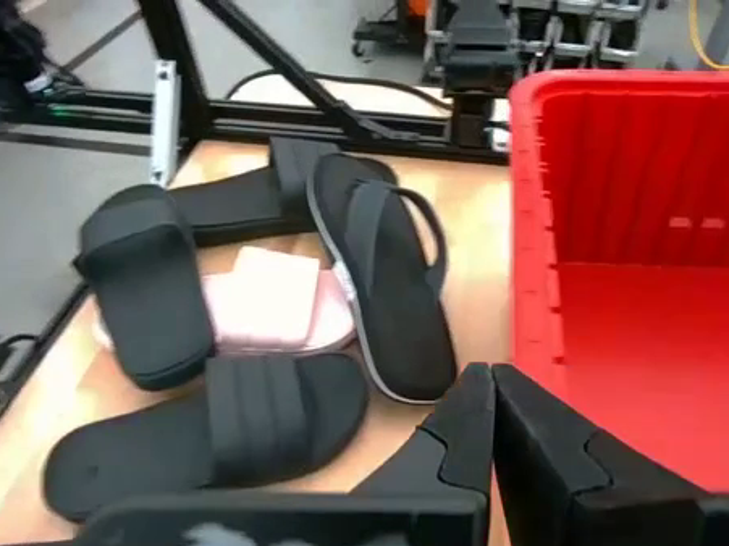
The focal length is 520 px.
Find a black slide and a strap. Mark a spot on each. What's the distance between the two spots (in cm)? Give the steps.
Black slide: at (246, 435), depth ≈ 36.8 cm
Strap: at (257, 406), depth ≈ 38.1 cm
Offset across the image ≈ 1.8 cm
Depth offset = 38.1 − 36.8 = 1.3 cm
Distance = √(offset across the image² + depth offset²) = √(1.8² + 1.3²) = 2.2 cm
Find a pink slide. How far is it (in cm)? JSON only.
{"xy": [278, 306], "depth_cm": 45.9}
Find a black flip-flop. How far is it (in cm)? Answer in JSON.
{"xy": [361, 215], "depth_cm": 47.8}
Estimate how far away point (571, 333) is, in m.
0.495
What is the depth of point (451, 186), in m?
0.651
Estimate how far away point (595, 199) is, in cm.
49.5
